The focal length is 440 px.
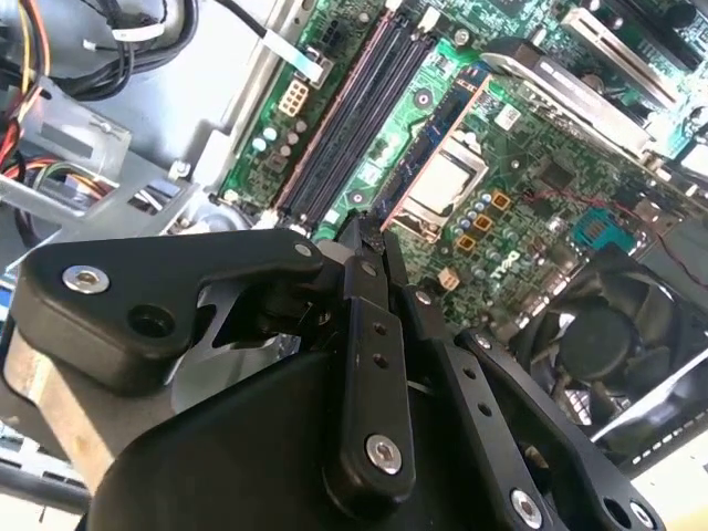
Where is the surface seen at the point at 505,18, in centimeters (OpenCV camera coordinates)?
(8.6, -14.0, 24.6)

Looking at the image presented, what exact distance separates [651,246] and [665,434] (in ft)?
0.382

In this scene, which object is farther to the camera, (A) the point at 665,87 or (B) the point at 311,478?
(A) the point at 665,87

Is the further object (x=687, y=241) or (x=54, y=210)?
(x=687, y=241)

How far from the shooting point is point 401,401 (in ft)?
0.247

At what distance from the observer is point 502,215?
305 mm

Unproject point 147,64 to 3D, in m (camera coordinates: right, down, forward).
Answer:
(-0.123, -0.120, 0.261)

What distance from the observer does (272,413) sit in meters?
0.069

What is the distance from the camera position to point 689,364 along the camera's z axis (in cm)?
18.7

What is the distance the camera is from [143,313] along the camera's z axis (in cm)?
7.1

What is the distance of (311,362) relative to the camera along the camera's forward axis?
0.275ft

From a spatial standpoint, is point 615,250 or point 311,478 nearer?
point 311,478

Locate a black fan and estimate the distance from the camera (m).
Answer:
[620, 344], 0.223 m

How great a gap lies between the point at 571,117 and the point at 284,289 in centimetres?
17.3

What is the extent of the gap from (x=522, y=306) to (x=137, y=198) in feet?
0.922

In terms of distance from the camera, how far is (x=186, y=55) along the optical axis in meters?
0.268

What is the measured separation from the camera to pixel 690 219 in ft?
0.841

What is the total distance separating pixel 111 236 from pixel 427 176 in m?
0.186
